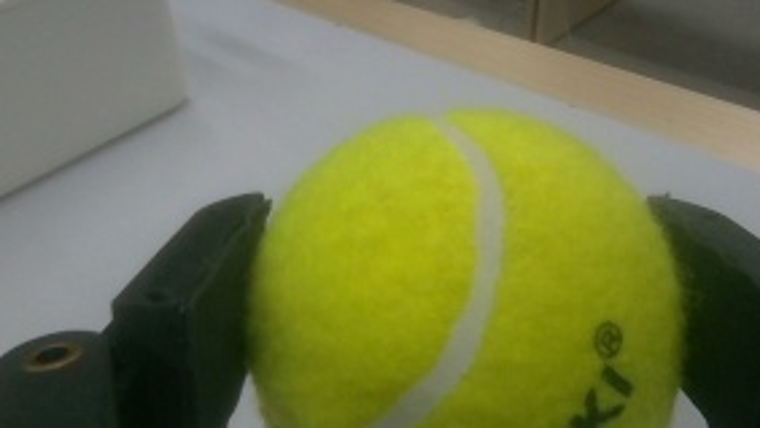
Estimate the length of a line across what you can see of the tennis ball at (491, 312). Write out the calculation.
Physical size ≈ 5.3 cm
Edges: (251, 312), (680, 312)
Apparent size = 680 − 251 = 429 px
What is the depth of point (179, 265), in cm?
6.9
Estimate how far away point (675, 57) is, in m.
1.813
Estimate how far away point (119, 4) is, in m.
0.308
